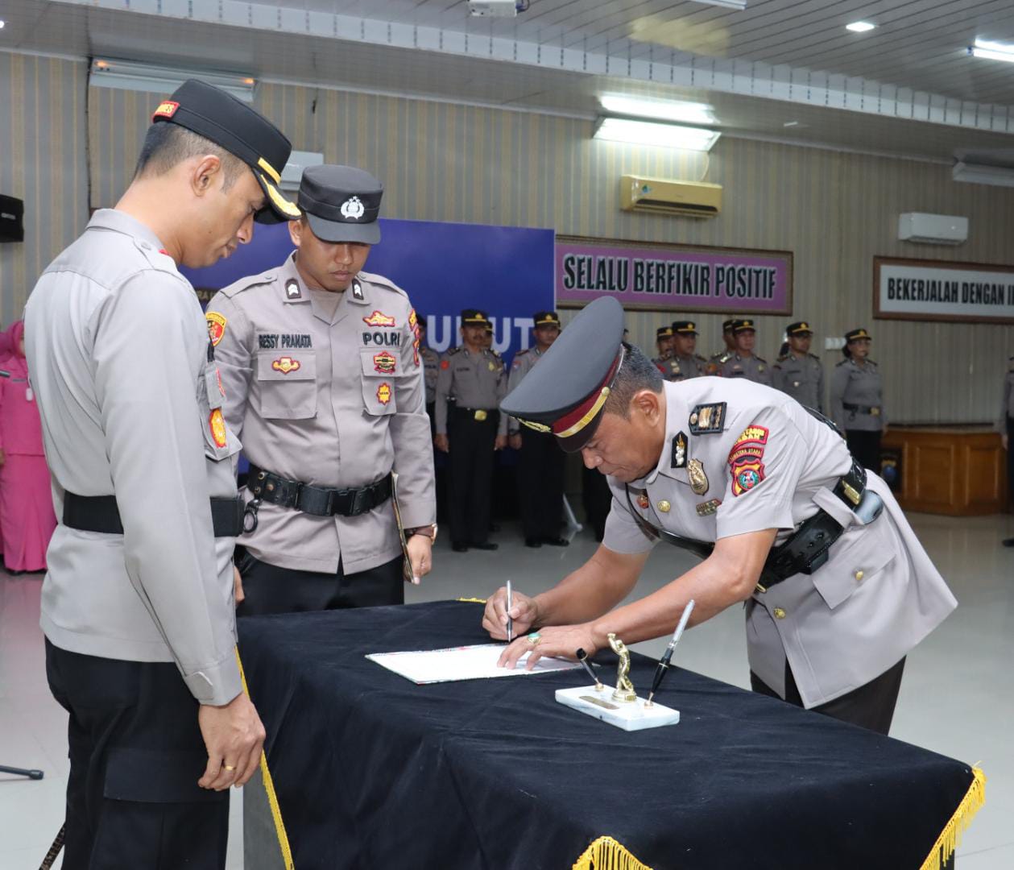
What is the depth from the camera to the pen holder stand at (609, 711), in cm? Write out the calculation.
Edge pixels: (561, 689), (668, 725)
True size across the line of sight: about 16.6 cm
Apparent size = sqrt((668 - 561)^2 + (725 - 689)^2) = 113 px
Focal length: about 1120 px
Distance from the camera = focal length * true size / apparent size = 1120 * 16.6 / 113 = 164.5 cm
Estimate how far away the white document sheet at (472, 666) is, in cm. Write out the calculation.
Edge pixels: (366, 657), (579, 664)
True size across the line of sight: about 36.5 cm
Apparent size = sqrt((579 - 366)^2 + (664 - 657)^2) = 213 px
Distance from the camera = focal length * true size / apparent size = 1120 * 36.5 / 213 = 191.9 cm
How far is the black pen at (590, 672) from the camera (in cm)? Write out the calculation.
Edge pixels: (579, 649), (600, 691)
True size across the line of sight: about 7.8 cm
Apparent size = sqrt((600 - 579)^2 + (691 - 649)^2) = 47 px
Distance from the camera = focal length * true size / apparent size = 1120 * 7.8 / 47 = 185.9 cm
